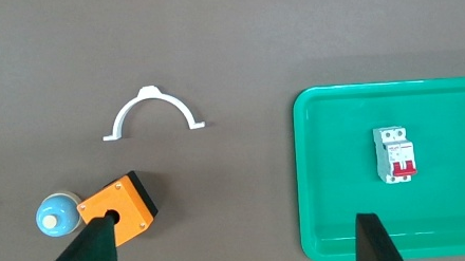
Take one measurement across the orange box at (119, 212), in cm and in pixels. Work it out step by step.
Actual size ≈ 7.7 cm
Opposite edges: (104, 188), (134, 236)
Size in pixels = √((134 - 104)² + (236 - 188)²) = 57 px
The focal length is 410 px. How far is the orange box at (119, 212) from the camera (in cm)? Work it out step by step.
Depth = focal length · actual size / size in pixels = 410 · 7.7 / 57 = 55.4 cm
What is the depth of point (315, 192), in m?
0.625
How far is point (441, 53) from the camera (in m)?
0.625
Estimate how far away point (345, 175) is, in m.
0.626
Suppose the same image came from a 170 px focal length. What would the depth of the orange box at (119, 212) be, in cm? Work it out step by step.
Depth = focal length · actual size / size in pixels = 170 · 7.7 / 57 = 23.0 cm
